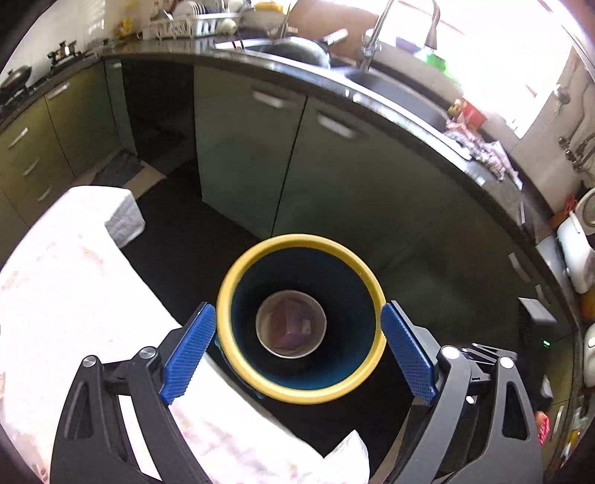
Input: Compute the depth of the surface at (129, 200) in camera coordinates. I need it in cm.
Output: 37.5 cm from the camera.
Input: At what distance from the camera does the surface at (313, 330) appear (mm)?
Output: Somewhere near 433 mm.
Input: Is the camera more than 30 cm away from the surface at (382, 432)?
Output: yep
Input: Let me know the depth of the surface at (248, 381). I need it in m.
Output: It's roughly 0.223 m from the lens.
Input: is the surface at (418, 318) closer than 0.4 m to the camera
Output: nope
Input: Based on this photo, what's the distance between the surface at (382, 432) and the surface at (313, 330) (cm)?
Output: ~77.7 cm
